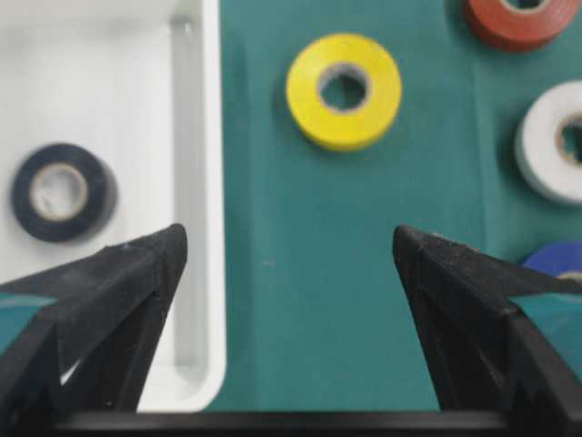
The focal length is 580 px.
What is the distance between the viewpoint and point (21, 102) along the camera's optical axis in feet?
1.364

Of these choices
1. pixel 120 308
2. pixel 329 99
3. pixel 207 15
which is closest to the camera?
pixel 120 308

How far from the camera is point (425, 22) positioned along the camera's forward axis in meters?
0.402

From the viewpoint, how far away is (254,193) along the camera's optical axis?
0.394 meters

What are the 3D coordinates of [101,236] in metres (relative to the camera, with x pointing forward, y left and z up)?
(0.396, 0.123, -0.015)

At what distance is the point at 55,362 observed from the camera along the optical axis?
9.0cm

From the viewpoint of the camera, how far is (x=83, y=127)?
1.342 ft

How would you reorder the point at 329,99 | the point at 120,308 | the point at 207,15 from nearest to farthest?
the point at 120,308 → the point at 207,15 → the point at 329,99

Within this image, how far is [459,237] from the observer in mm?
379

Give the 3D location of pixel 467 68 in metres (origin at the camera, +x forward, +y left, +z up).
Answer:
(0.395, -0.127, 0.099)

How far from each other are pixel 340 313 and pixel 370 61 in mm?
167

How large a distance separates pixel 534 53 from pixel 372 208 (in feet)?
0.505

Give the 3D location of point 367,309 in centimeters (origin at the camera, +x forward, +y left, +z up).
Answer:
(37.7, -5.6, -6.2)

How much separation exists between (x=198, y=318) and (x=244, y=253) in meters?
0.052

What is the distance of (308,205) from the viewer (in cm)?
39.0

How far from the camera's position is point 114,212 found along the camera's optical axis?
397 millimetres

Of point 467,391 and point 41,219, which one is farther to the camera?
point 41,219

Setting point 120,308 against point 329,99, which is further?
point 329,99

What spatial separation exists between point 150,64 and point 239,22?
70 mm

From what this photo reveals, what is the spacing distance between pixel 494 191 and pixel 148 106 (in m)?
0.243

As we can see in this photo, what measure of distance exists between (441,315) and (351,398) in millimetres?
248

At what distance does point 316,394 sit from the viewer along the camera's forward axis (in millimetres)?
370

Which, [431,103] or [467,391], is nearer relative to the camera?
[467,391]
